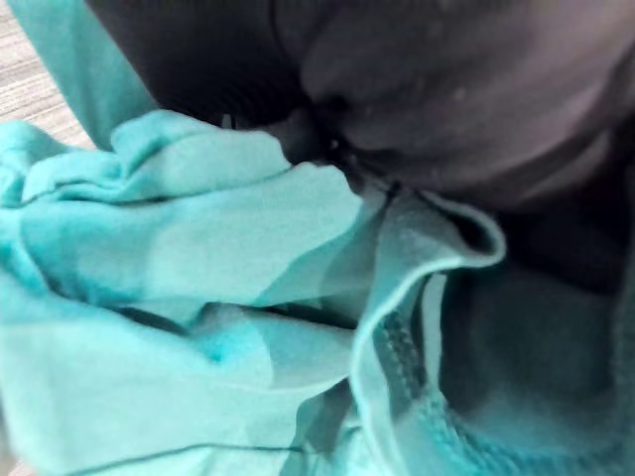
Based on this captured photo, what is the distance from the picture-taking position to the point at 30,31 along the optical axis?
3.35 inches

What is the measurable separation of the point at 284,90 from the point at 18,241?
0.061m

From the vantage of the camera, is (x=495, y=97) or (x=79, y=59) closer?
(x=495, y=97)

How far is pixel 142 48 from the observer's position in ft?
0.223

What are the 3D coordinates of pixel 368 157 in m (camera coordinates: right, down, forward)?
(0.010, -0.021, 0.069)

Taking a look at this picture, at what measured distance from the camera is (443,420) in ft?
0.201

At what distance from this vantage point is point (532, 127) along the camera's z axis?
51 mm

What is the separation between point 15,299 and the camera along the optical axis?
0.057 meters

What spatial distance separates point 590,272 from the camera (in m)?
0.061

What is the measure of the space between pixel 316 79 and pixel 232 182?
2.8 centimetres

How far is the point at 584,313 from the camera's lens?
0.193 ft

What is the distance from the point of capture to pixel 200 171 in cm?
6.4

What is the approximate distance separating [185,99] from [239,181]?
32 millimetres

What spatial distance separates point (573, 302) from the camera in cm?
6.1

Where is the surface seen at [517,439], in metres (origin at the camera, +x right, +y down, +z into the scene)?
(0.035, 0.035, 0.055)

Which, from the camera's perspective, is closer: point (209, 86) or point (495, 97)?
point (495, 97)

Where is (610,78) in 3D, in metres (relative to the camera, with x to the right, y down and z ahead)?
(0.044, -0.026, 0.046)

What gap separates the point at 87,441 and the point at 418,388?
0.232ft

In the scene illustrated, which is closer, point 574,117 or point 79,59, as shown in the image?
point 574,117

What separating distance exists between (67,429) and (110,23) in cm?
8.5
